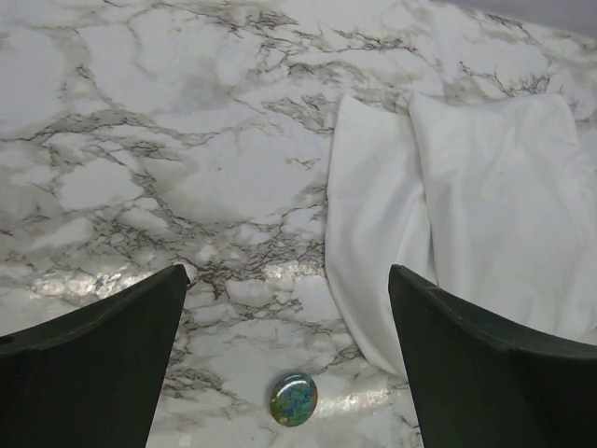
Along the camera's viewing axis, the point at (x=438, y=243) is 33.5 centimetres out.
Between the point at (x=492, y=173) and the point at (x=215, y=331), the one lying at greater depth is the point at (x=492, y=173).
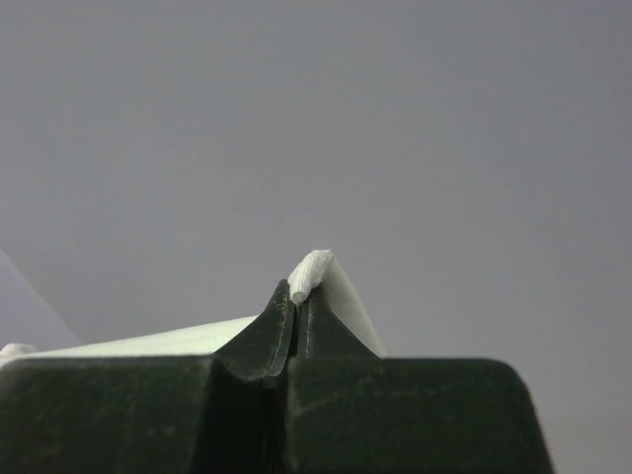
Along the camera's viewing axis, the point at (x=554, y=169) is 28.0 centimetres out.
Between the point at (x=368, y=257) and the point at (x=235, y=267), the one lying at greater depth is the point at (x=235, y=267).
